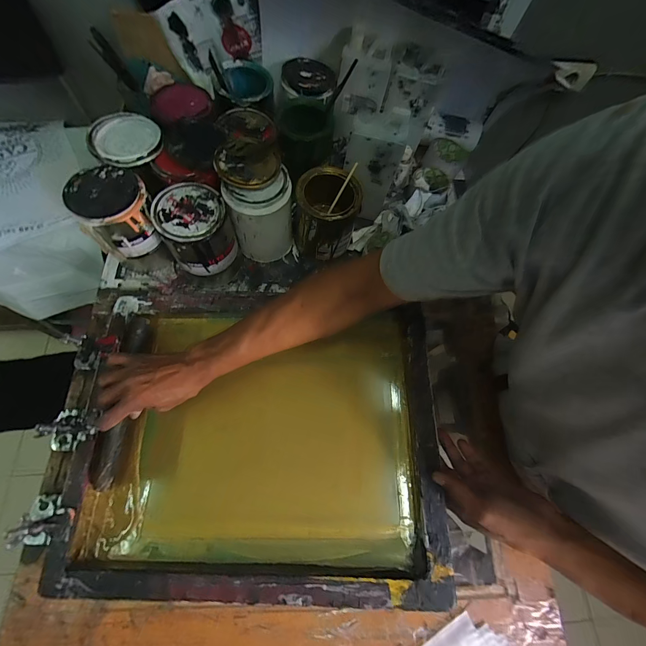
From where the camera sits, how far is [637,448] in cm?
19.9

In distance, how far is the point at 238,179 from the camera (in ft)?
1.534

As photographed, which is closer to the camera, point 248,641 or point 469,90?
point 248,641

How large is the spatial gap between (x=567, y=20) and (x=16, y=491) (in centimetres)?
212.4

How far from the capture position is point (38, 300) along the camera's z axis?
76.6 cm

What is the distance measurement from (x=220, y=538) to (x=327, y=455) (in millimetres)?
179

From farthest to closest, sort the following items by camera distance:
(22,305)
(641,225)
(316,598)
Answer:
(22,305) > (316,598) > (641,225)

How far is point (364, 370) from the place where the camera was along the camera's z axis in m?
0.487

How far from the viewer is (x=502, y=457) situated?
0.491m

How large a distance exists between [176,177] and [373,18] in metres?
0.408

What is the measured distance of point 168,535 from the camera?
1.364ft

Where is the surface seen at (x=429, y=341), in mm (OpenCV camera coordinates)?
(202, 35, 578)

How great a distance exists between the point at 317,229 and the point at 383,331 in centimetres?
20.2

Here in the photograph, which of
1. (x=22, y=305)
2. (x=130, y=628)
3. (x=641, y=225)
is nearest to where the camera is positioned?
(x=641, y=225)

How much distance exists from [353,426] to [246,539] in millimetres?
209

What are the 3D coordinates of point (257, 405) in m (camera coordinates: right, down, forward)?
(-0.104, 0.131, 0.481)

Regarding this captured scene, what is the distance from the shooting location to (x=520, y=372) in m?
0.307

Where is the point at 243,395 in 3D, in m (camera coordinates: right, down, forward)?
(-0.126, 0.115, 0.481)

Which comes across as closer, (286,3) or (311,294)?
(311,294)

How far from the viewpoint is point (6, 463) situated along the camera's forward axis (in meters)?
1.159

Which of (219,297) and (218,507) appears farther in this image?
(219,297)

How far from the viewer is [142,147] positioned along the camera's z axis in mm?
482
